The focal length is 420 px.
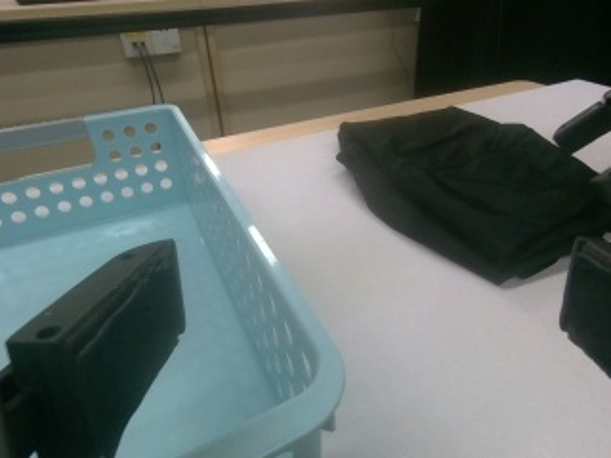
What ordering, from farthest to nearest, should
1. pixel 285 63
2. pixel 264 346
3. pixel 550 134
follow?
pixel 285 63, pixel 550 134, pixel 264 346

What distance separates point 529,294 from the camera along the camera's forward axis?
0.248 m

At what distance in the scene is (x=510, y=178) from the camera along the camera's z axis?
0.331m

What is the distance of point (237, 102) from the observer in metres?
1.551

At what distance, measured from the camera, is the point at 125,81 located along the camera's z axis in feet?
4.422

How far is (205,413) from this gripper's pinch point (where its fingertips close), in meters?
0.132

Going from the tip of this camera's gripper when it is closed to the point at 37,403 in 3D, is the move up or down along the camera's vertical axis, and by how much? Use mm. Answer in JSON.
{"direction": "down", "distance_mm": 18}

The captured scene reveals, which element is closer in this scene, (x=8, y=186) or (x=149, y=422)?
(x=149, y=422)

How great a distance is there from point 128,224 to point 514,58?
4.714 ft

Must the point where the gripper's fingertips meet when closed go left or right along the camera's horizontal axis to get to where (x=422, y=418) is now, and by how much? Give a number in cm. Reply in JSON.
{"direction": "right", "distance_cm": 3.7}

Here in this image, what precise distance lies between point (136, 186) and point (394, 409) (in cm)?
25.8

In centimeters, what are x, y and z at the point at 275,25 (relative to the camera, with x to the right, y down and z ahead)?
(-10.3, -72.6, 148.2)

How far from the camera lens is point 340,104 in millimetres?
1748

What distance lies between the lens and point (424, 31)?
4.613 ft

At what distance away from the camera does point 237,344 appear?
229 mm

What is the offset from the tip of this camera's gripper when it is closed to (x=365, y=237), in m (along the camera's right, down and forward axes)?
(0.029, -0.001, 0.198)

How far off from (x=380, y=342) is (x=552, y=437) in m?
0.089

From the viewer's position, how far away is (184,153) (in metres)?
0.302

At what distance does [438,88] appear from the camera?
154.5 centimetres

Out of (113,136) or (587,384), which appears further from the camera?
(113,136)

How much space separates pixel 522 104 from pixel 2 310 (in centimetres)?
59.8

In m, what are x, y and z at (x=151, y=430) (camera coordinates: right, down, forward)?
(-0.070, 0.092, 0.193)

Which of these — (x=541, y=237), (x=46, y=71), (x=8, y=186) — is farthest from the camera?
(x=46, y=71)

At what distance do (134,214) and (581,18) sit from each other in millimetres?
1283

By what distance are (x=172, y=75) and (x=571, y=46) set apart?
1228 millimetres

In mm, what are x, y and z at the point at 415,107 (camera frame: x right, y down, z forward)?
(165, -182, 612)

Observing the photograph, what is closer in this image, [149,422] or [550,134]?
[149,422]
